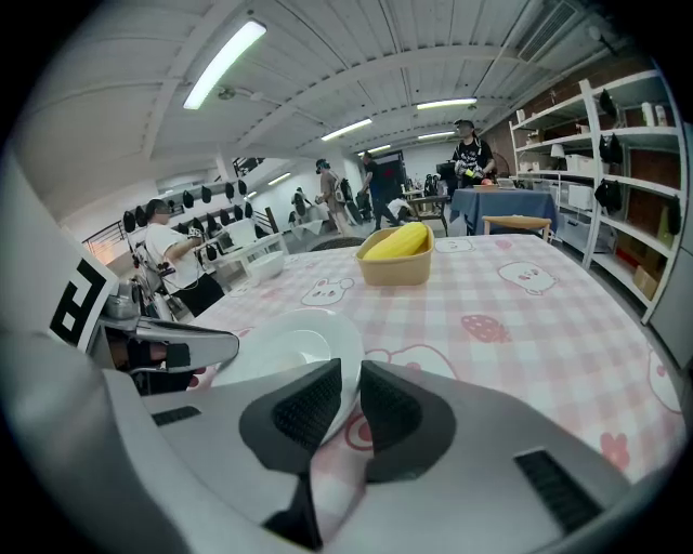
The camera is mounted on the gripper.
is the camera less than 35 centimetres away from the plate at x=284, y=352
yes
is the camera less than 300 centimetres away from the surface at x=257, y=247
yes
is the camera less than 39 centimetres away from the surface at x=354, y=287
yes
